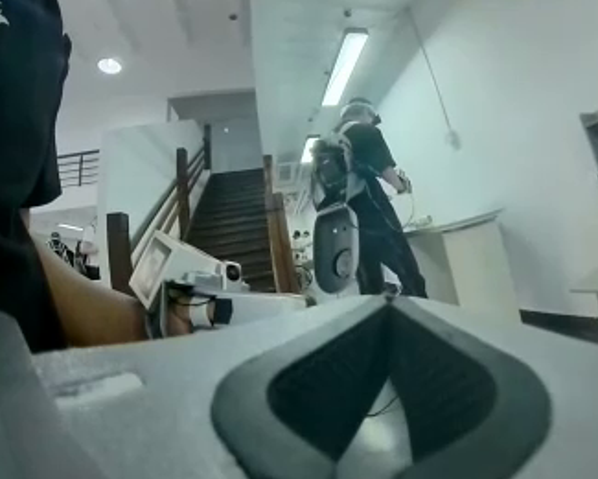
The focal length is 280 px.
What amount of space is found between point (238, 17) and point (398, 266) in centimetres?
350.5

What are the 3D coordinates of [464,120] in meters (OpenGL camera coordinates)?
(1.040, 0.733, -1.445)

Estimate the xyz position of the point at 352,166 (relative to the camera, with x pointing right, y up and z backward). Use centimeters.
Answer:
(25.9, 36.0, -136.1)

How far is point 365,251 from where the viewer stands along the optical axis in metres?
1.467

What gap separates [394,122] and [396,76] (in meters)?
0.454

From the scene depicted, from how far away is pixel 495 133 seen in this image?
122.1cm

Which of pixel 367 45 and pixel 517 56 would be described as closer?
pixel 517 56

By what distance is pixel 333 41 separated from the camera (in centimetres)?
212.1

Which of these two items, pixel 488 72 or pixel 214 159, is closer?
pixel 488 72

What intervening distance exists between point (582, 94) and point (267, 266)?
334.7 cm

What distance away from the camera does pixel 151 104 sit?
12.368 ft

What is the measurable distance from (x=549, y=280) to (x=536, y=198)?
46.7cm

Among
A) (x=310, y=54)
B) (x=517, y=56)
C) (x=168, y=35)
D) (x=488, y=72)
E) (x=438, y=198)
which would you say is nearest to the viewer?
(x=517, y=56)

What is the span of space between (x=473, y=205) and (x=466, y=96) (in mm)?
739

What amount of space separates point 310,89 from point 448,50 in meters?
1.823

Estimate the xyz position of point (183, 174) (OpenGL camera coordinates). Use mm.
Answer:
(-1822, 922, -4359)

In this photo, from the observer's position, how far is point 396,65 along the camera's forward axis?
207.7 centimetres

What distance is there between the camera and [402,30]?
1836 mm

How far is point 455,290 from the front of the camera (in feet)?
4.177

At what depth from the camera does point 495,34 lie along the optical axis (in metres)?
0.962

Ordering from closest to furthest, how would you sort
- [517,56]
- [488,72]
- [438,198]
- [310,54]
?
1. [517,56]
2. [488,72]
3. [438,198]
4. [310,54]

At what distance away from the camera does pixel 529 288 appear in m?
1.275

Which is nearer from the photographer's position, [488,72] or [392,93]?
[488,72]
